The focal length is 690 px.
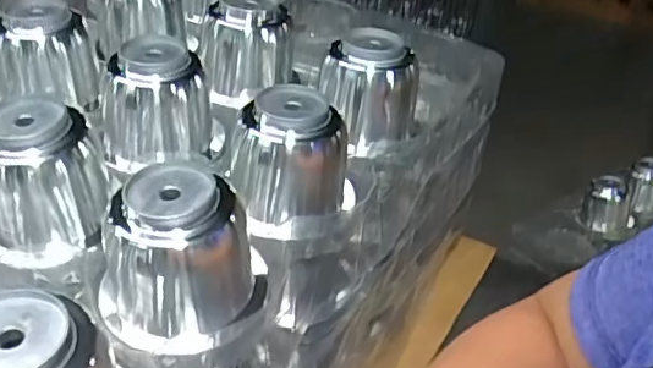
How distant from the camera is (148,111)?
458 millimetres

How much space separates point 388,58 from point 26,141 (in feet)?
0.815

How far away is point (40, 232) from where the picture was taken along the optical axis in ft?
1.295

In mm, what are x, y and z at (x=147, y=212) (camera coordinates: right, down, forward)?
(-86, 13, 328)

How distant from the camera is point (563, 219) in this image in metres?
1.240

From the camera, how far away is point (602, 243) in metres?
1.226

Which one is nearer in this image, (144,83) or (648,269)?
(648,269)

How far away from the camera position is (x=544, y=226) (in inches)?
48.52

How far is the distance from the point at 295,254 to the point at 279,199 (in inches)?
1.41

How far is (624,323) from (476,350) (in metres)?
0.069

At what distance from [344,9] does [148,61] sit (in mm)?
319

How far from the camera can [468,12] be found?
8.809 ft

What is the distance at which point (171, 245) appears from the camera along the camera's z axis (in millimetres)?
321

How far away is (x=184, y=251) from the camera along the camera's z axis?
325 mm

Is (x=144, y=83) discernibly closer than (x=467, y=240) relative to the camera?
Yes

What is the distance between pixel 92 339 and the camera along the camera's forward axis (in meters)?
0.284

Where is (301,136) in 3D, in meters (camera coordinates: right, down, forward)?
(-0.015, -0.028, 0.405)

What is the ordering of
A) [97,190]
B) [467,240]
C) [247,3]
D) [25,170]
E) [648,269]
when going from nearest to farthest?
[648,269], [25,170], [97,190], [247,3], [467,240]

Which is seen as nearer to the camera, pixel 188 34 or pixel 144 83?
pixel 144 83

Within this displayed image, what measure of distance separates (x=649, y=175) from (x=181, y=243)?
115.5 centimetres

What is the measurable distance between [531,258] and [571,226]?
0.099 metres

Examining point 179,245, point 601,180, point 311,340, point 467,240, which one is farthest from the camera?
point 601,180

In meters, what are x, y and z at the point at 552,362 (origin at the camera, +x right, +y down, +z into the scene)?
(0.105, 0.083, 0.326)
